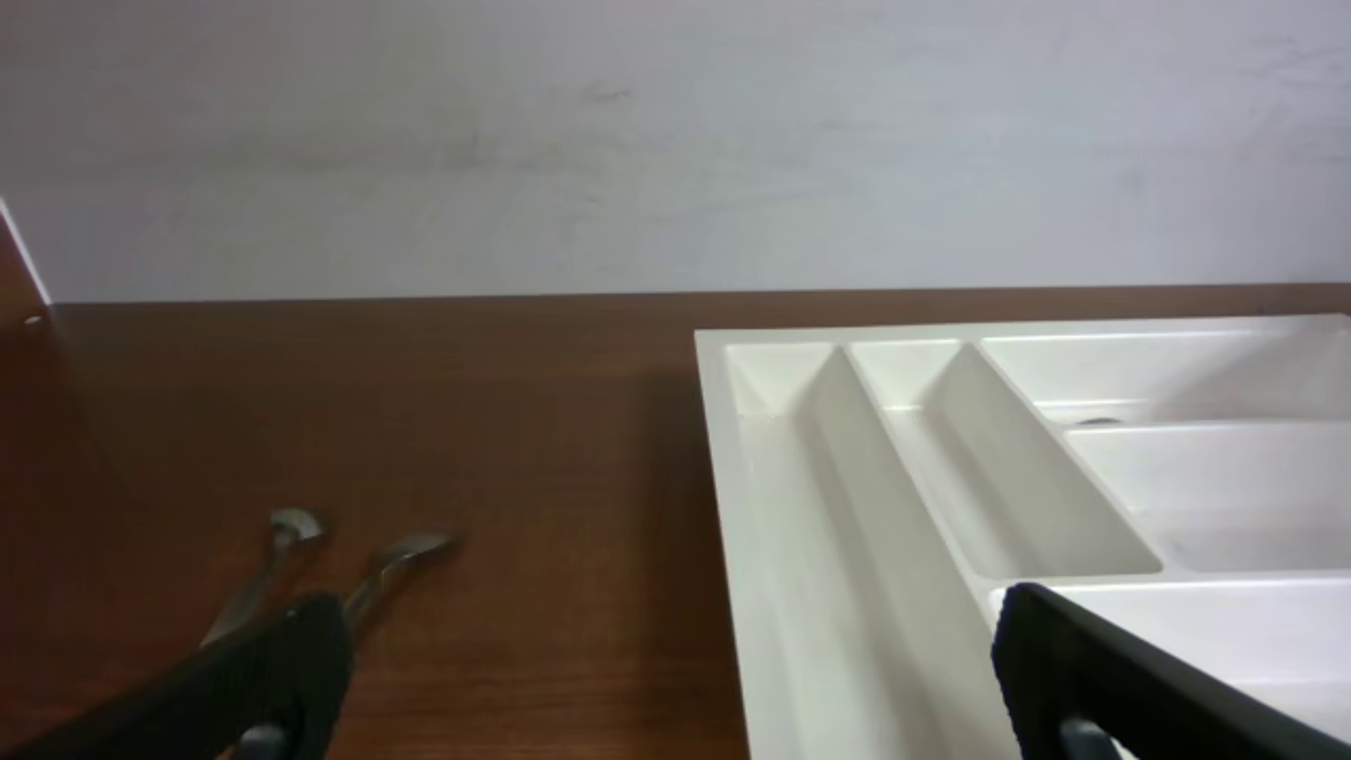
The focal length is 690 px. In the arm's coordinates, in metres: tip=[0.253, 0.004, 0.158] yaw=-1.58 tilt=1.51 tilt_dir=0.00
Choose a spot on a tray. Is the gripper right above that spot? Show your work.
Tray: at (955, 446)
Spot straight below the gripper: below the picture
Offset right in the picture ≈ 0.169 m
Offset up in the picture ≈ 0.282 m
Picture right, in the arm's axes = (cos(yaw), sin(yaw)) = (cos(-1.58), sin(-1.58)) = (-0.009, -1.000)
Picture up, in the arm's axes = (-sin(yaw), cos(yaw)) = (1.000, -0.009)
Move = offset right × picture right + offset up × picture up = 0.169 × (-0.009, -1.000) + 0.282 × (1.000, -0.009) = (0.280, -0.172) m
Target = tip + move = (0.253, 0.004) + (0.280, -0.172) = (0.533, -0.168) m
Length of the move = √(0.280² + (-0.172)²) = 0.329 m
Lined up (within 0.02 m)? 0.329 ≥ 0.02, so no
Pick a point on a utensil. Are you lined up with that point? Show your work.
Utensil: at (298, 526)
Spot straight below the gripper: below the picture
Offset right in the picture ≈ -0.198 m
Offset up in the picture ≈ 0.202 m
Picture right, in the arm's axes = (cos(yaw), sin(yaw)) = (cos(-1.58), sin(-1.58)) = (-0.009, -1.000)
Picture up, in the arm's axes = (-sin(yaw), cos(yaw)) = (1.000, -0.009)
Move = offset right × picture right + offset up × picture up = -0.198 × (-0.009, -1.000) + 0.202 × (1.000, -0.009) = (0.204, 0.196) m
Target = tip + move = (0.253, 0.004) + (0.204, 0.196) = (0.457, 0.200) m
Length of the move = √(0.204² + 0.196²) = 0.283 m
Lined up (within 0.02 m)? 0.283 ≥ 0.02, so no
